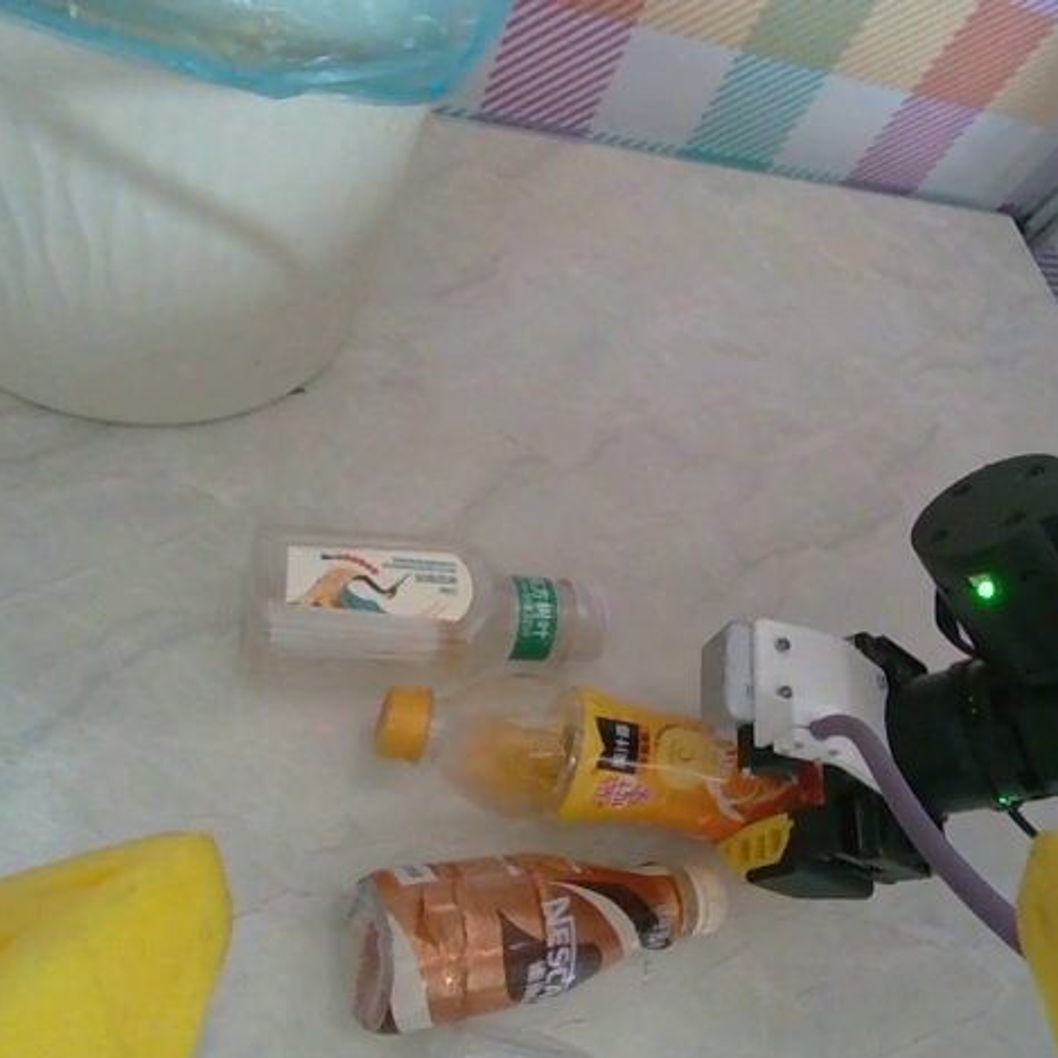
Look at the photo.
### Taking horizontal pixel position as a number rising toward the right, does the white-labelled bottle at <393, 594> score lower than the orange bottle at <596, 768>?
yes

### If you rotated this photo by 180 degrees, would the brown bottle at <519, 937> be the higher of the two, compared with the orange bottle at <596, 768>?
yes

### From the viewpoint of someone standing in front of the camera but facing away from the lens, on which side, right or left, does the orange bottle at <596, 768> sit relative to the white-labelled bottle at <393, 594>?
right

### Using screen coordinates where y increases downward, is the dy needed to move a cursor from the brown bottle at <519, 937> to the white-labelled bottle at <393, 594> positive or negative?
negative

